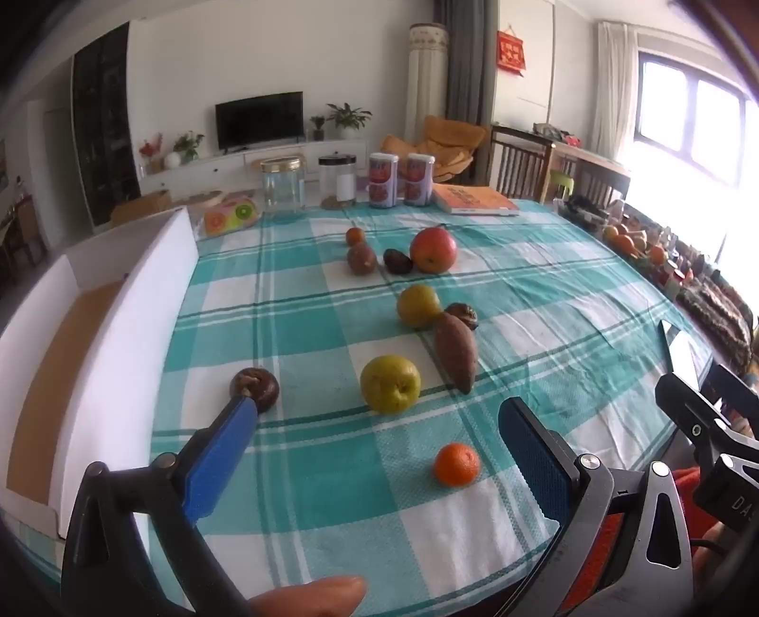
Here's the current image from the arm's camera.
Prompt: Let's figure out how wide the yellow fruit at (391, 382) is.
a: 4.8 cm
b: 2.7 cm
Response: a: 4.8 cm

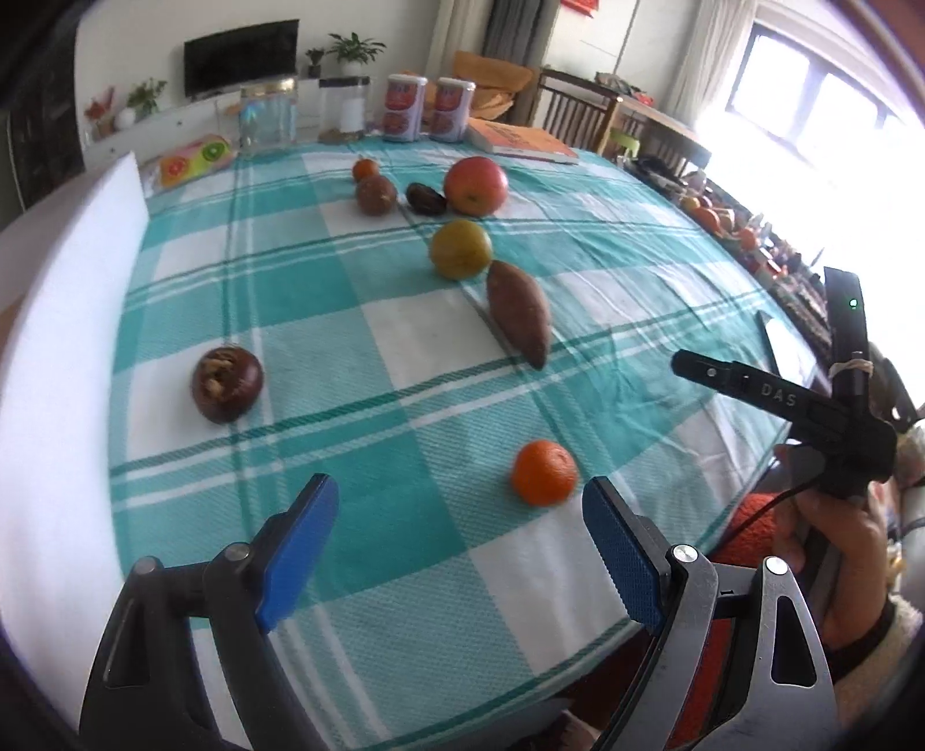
Prompt: Let's figure out how wide the brown fruit at (518, 306) is.
a: 1.7 cm
b: 3.8 cm
Response: b: 3.8 cm

